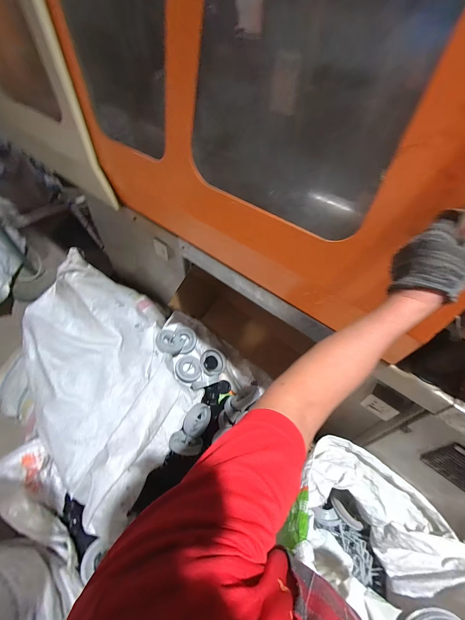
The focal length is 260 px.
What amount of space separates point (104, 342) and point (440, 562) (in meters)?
1.39

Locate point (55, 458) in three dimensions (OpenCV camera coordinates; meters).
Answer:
(-0.725, 0.606, 1.078)

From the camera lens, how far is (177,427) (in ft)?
3.83

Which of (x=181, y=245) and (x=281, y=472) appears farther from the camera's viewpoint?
(x=181, y=245)

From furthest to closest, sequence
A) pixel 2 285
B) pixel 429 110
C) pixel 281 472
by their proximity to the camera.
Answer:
pixel 2 285 > pixel 429 110 > pixel 281 472

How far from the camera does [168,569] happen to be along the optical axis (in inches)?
6.16

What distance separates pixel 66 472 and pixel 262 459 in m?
1.10

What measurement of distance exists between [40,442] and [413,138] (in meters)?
1.46

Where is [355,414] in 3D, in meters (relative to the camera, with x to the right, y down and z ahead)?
(0.469, 0.397, 1.006)

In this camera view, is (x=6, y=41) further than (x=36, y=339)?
No

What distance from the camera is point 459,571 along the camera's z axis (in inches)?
28.42

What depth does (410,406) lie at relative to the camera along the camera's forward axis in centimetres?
73.3

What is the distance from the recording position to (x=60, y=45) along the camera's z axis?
25.33 inches

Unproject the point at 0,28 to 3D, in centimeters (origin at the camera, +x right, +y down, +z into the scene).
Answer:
(-66.0, -80.1, 75.0)

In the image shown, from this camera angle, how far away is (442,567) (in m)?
0.76

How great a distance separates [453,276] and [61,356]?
1.28 meters

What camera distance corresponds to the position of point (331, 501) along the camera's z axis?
93.3 centimetres

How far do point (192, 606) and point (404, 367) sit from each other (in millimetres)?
636

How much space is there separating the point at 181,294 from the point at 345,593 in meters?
1.11

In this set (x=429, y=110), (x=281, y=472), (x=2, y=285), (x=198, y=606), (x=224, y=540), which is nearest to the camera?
(x=198, y=606)

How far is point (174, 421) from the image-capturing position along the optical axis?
1166mm

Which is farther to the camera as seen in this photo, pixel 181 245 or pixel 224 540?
pixel 181 245

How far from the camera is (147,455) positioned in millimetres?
1056
